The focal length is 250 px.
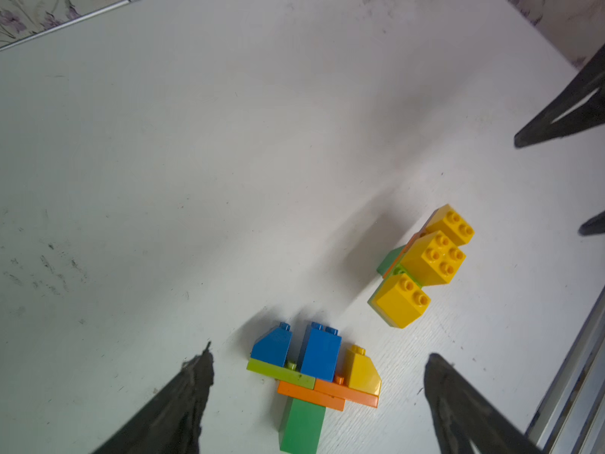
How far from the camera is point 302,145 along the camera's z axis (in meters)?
0.332

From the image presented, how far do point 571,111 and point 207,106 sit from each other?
0.355 meters

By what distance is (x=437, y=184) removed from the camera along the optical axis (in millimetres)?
343

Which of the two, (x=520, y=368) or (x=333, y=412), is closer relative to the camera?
(x=333, y=412)

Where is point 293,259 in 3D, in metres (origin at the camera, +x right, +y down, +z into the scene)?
(-0.010, 0.035, 0.293)

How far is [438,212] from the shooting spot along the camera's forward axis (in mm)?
251

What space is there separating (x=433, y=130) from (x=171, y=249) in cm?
37.9

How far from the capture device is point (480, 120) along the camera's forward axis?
384 millimetres

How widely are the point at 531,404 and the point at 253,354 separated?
33.0 cm

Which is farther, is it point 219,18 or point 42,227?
point 219,18

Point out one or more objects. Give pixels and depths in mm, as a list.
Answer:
- green stem (302,431): 224 mm

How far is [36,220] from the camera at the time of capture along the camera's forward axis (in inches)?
10.77

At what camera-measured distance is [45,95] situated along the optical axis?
1.012 feet

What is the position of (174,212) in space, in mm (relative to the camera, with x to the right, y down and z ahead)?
(-140, -15, 291)

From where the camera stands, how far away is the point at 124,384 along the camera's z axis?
0.808 feet

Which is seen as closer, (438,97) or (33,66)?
(33,66)

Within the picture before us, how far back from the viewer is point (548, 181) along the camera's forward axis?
0.371 metres

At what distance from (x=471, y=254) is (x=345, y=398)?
0.768 feet
